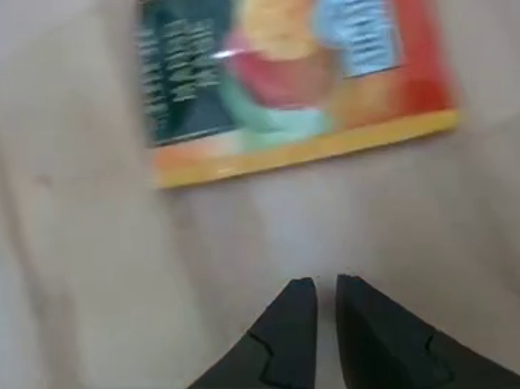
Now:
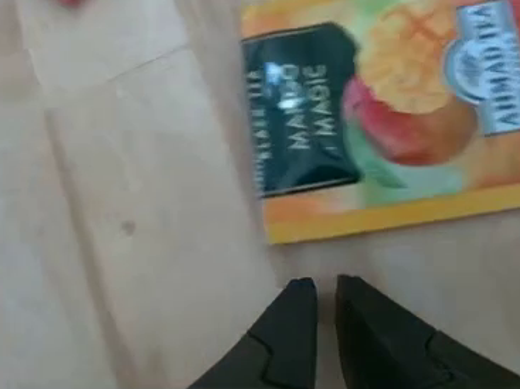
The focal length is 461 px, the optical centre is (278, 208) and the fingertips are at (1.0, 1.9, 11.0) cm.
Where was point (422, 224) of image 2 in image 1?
[295, 165]
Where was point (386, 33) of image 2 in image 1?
out of view
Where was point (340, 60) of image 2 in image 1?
[225, 13]
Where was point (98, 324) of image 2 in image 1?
[21, 278]
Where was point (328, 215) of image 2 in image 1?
[211, 161]
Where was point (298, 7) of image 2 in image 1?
out of view
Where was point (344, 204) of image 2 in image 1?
[225, 150]
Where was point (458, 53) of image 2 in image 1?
[327, 0]
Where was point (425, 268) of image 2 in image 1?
[299, 206]
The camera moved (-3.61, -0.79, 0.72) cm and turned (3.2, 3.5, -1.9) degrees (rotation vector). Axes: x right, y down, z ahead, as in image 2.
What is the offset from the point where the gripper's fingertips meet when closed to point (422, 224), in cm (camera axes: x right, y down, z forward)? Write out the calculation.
Match in image 1: (295, 165)
Lens distortion: small
Without the rotation = (295, 165) rotated by (-3.2, -3.5, 1.9) degrees = (268, 191)
Parallax in x = 268 − 422 = -154 px
Pixels from centre = 268 − 278 = -10 px
Depth = (focal length × move right − pixels from centre × move ahead) / parallax = (461 × (-3.61) − (-10) × 0.72) / (-154) = (-1664.21 − (-7.2)) / (-154) = -1657.01 / (-154) = 10.8 cm
Right of the camera = (x − centre x) × depth / focal length = (422 − 278) × 10.8 / 461 = 3.4 cm
Down from the camera = (y − centre y) × depth / focal length = (224 − 208) × 10.8 / 461 = 0.4 cm
From the fingertips = (right, down, depth) − fingertips = (3.4, 0.4, 10.8) − (1.0, 1.9, 11.0) = (2.4, -1.5, -0.2) cm
Is that point where the fingertips would close? maybe
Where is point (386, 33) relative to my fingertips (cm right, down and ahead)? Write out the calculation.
Match in image 1: out of view, so can't triangulate
Estimated depth ≈ 11.5 cm
Right of the camera = (x − centre x) × depth / focal length = (386 − 278) × 11.5 / 461 = 2.7 cm
Down from the camera = (y − centre y) × depth / focal length = (33 − 208) × 11.5 / 461 = -4.4 cm
From the fingertips = (right, down, depth) − fingertips = (2.7, -4.4, 11.5) − (1.0, 1.9, 11.0) = (1.7, -6.3, 0.5) cm
Is that point where the fingertips would close? no
